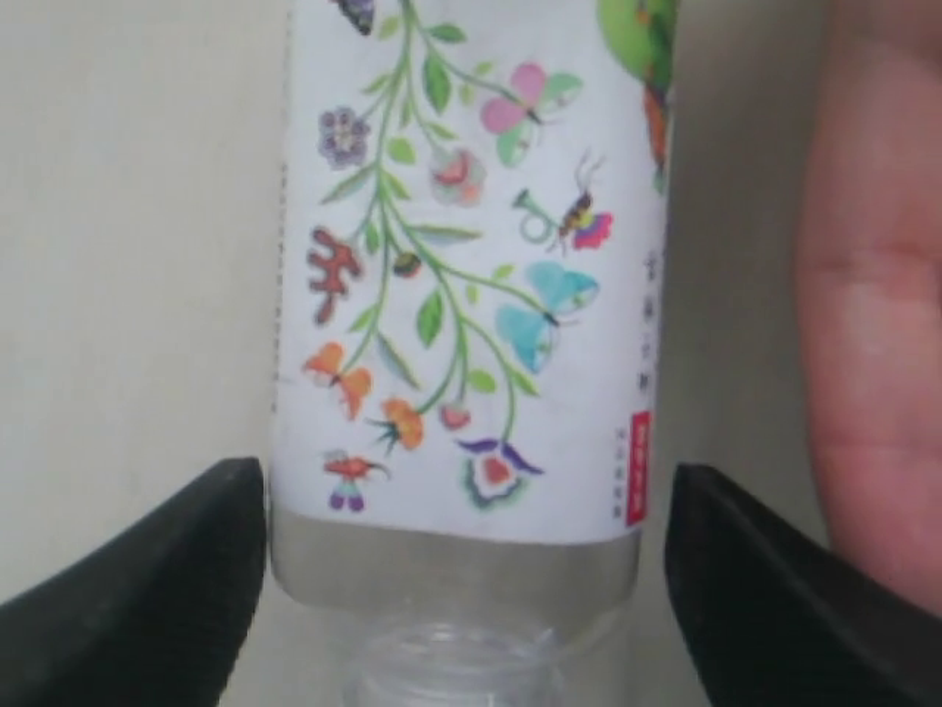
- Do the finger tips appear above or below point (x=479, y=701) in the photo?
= above
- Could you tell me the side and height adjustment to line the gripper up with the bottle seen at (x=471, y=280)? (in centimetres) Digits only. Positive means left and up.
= [0.1, 4.1]
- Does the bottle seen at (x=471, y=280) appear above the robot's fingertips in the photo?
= yes
